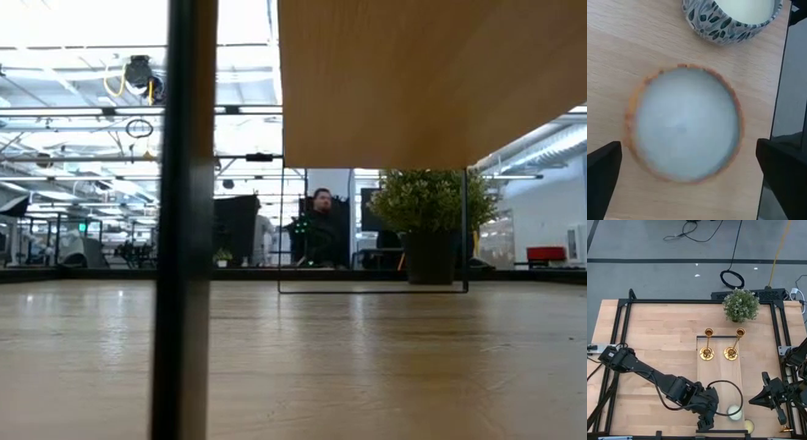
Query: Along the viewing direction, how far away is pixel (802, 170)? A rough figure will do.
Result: 8 cm
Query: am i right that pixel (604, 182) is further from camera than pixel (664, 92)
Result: no
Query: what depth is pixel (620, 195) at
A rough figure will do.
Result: 11 cm
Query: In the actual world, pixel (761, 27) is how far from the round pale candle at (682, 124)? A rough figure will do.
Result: 8 cm
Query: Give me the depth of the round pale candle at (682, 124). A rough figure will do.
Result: 13 cm
